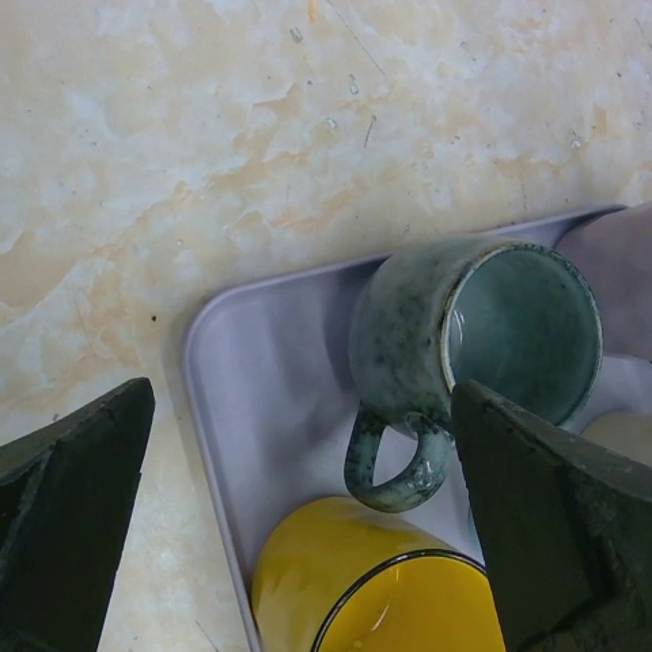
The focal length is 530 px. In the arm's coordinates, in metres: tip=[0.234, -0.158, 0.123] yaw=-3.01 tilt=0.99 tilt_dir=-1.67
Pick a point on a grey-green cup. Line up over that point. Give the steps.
Grey-green cup: pixel (492, 311)
Where the gripper would land: (229, 385)
Error right in the picture: about 0.128 m
Error up in the picture: about 0.036 m
Picture right, in the arm's axes = (cos(yaw), sin(yaw)) = (cos(-3.01), sin(-3.01)) = (-0.991, -0.131)
Picture up, in the arm's axes = (-sin(yaw), cos(yaw)) = (0.131, -0.991)
Move = error right * picture right + error up * picture up = 0.128 * (-0.991, -0.131) + 0.036 * (0.131, -0.991) = (-0.122, -0.052) m
Goal = tip + move = (0.234, -0.158) + (-0.122, -0.052) = (0.112, -0.210) m
Distance to move = sqrt((-0.122)^2 + (-0.052)^2) = 0.133 m
Lined up before moving (within 0.02 m)? 0.133 >= 0.02, so no
